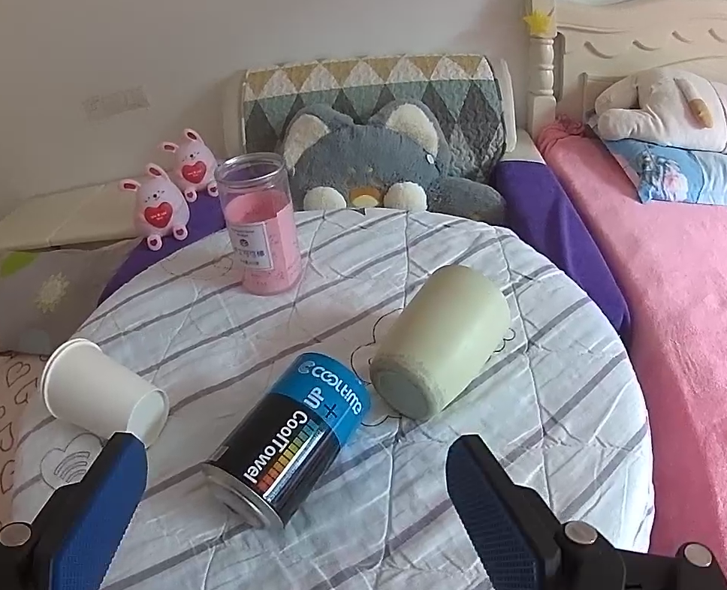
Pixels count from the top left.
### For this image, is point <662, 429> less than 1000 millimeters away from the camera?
yes

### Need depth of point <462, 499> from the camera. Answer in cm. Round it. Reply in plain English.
Point <462, 499> appears at a camera distance of 10 centimeters.

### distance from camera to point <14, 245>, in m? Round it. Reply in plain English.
From the viewpoint of this photo, point <14, 245> is 1.21 meters away.

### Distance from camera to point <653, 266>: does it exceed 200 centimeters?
no

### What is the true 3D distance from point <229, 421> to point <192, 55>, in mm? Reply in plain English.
The vector from point <229, 421> to point <192, 55> has a length of 1261 millimeters.

